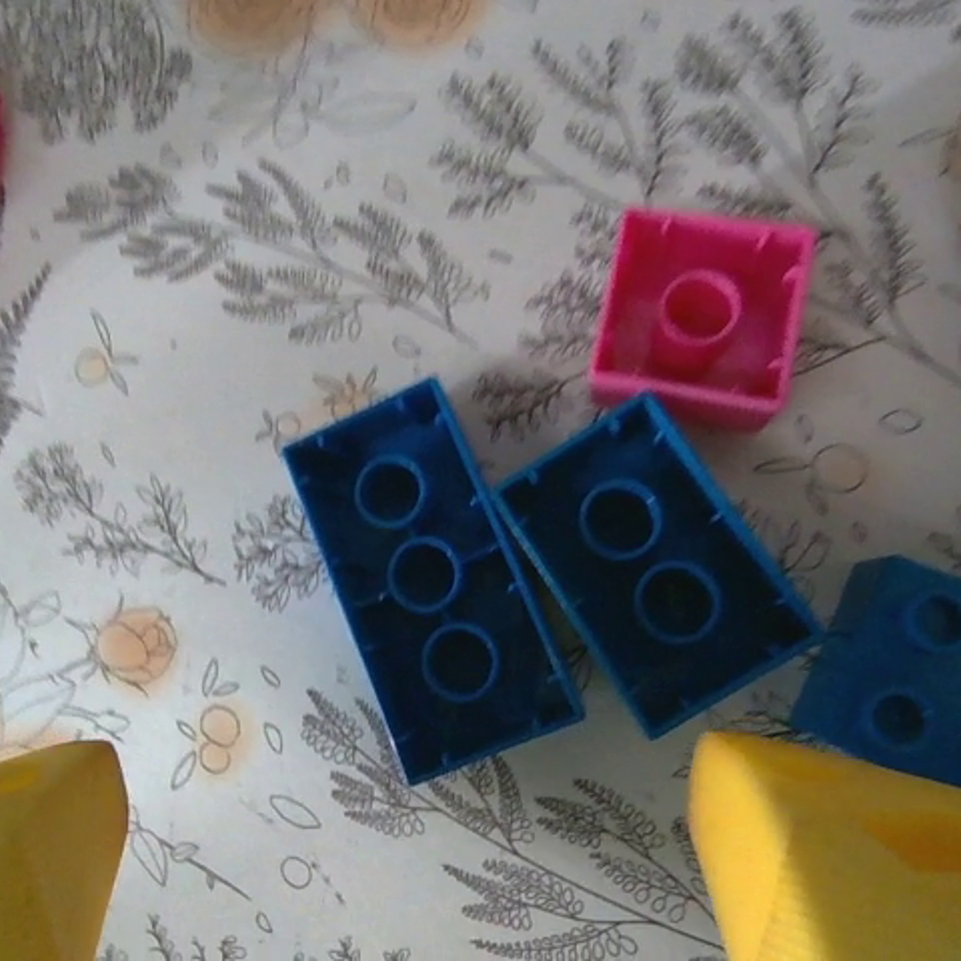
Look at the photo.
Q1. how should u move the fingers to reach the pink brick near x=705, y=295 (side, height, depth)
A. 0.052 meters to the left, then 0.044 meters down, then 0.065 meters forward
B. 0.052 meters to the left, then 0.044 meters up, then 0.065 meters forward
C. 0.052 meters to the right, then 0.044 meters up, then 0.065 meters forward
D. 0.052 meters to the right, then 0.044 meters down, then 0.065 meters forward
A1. C

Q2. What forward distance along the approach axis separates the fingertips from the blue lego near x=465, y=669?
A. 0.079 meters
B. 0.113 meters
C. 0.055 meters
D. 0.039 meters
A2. D

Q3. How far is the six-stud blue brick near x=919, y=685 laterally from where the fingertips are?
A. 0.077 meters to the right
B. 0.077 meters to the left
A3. A

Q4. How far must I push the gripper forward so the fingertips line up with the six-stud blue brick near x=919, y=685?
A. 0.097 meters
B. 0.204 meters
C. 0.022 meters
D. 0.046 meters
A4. C

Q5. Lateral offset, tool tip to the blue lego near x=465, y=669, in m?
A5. 0.011 meters to the right.

